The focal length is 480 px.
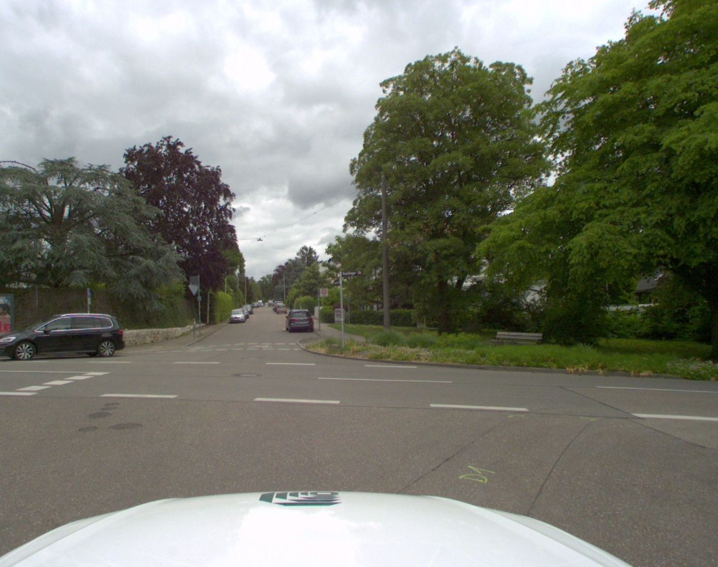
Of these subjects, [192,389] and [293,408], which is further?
[192,389]

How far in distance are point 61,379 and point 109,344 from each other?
293 inches

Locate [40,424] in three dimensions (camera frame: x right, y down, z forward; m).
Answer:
(-4.42, 1.92, 6.05)

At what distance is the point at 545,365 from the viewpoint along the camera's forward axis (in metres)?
14.4

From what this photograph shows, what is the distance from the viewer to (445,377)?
1171 centimetres

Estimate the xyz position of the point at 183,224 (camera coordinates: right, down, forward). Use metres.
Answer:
(-15.72, -5.14, 41.24)

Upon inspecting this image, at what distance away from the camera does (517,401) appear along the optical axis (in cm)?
859

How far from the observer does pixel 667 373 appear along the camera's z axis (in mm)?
14270

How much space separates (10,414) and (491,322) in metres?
37.8

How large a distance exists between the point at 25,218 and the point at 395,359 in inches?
791

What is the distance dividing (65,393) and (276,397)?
3998 mm

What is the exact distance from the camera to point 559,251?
1806cm

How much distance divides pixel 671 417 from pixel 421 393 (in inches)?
145

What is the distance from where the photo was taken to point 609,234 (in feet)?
51.6

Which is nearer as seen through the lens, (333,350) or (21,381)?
(21,381)

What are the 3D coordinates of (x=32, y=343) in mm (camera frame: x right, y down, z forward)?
(-11285, 2025, 15166)

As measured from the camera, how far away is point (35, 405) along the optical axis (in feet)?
24.0

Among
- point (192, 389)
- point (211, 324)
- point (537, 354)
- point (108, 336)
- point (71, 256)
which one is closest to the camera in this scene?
point (192, 389)

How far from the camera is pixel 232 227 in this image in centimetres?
4461

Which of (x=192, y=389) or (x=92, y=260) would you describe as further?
(x=92, y=260)

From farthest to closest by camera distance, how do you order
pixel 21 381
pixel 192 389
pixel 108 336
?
pixel 108 336, pixel 21 381, pixel 192 389

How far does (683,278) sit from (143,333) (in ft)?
84.5

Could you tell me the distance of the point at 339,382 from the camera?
10.4m
